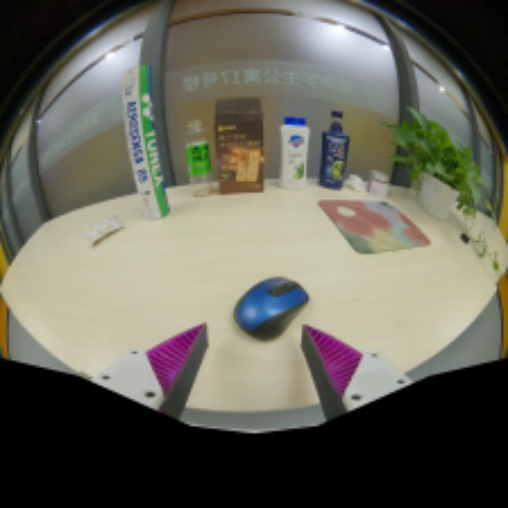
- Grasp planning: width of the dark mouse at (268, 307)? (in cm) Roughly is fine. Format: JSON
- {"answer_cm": 5}
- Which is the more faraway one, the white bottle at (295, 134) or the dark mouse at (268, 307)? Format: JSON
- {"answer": "white bottle"}
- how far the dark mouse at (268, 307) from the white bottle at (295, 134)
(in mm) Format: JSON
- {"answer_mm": 429}
